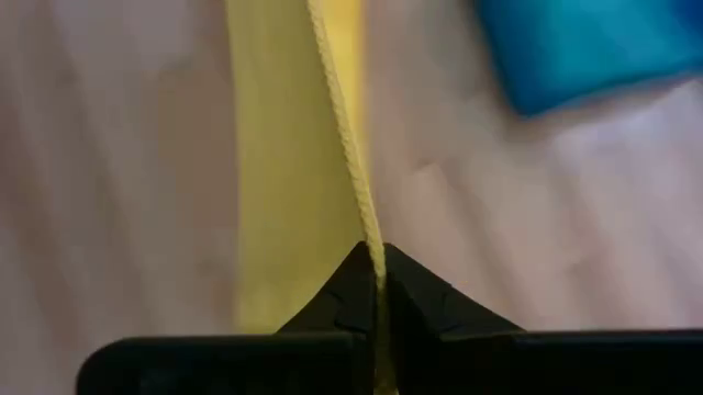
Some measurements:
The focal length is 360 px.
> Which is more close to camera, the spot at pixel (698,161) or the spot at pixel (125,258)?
spot at pixel (125,258)
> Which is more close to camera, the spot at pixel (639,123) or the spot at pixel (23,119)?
spot at pixel (23,119)
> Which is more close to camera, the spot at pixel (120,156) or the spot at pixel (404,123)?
spot at pixel (120,156)
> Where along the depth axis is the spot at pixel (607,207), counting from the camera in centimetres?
33.9
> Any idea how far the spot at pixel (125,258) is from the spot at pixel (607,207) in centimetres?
41.9
